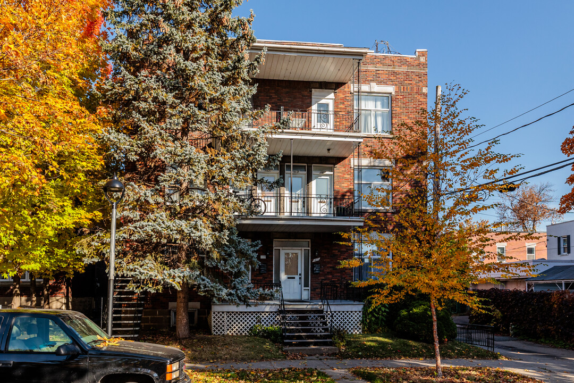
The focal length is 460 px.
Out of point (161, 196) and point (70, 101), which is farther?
point (161, 196)

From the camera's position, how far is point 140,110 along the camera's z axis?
13.8m

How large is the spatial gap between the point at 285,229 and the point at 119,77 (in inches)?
331

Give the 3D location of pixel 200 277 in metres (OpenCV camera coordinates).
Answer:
(-2.65, 2.63, 14.09)

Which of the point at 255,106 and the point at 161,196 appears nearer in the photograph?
the point at 161,196

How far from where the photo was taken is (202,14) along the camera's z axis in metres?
14.6

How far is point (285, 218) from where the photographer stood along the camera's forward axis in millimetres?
17391

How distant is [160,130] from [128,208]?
2.49m

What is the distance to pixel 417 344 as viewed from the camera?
14805mm

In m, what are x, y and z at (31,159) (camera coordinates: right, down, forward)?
(-6.29, -0.78, 11.29)

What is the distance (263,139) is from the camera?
14.8 m

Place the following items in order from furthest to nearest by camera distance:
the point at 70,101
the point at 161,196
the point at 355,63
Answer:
1. the point at 355,63
2. the point at 161,196
3. the point at 70,101

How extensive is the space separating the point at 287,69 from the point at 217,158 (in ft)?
22.8

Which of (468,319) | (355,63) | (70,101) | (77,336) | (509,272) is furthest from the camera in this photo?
(468,319)

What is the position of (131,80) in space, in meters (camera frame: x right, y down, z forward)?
(-4.64, -3.31, 13.70)

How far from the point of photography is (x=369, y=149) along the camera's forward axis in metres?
20.8

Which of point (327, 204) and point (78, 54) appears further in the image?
point (327, 204)

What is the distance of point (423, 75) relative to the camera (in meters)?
21.4

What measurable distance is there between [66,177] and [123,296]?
4697 mm

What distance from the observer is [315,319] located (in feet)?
53.5

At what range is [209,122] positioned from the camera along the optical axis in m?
15.1

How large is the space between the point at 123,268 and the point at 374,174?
12140 millimetres

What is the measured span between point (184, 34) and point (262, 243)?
353 inches
